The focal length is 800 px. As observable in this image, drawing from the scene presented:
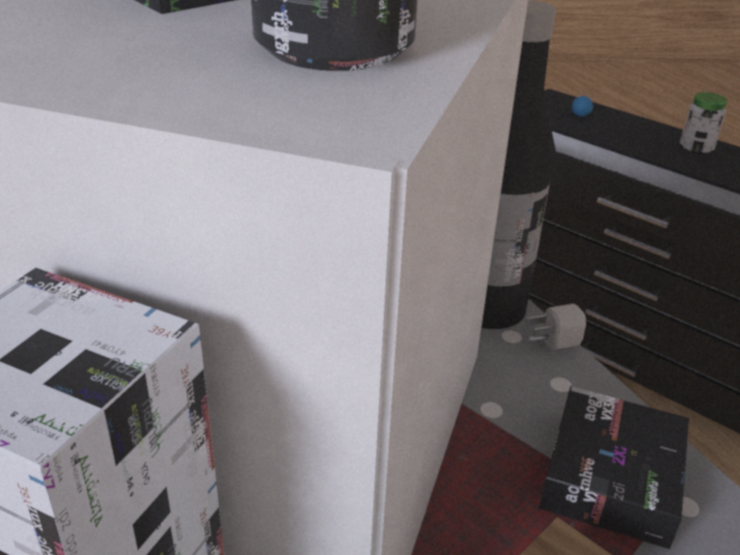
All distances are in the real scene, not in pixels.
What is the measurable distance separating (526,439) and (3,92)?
1.208 ft

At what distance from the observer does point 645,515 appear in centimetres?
43.7

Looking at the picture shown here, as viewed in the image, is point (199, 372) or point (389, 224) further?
point (199, 372)

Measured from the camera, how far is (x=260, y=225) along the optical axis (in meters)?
0.255

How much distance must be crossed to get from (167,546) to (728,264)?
1416mm

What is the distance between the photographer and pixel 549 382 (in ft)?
1.824

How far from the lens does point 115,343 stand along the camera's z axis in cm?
25.5

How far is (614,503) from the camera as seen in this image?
1.446 ft

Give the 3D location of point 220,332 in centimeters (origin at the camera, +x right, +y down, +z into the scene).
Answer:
(-5.4, 2.0, 28.7)

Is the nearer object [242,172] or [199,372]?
[242,172]

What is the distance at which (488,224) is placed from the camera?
471 millimetres

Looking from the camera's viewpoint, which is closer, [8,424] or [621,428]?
[8,424]

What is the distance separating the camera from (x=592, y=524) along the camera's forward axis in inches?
17.91

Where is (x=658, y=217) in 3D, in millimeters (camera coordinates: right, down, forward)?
(528, -109, 1464)

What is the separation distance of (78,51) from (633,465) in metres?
0.361

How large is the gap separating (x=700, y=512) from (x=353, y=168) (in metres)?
0.350

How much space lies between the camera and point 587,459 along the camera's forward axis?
46.1cm
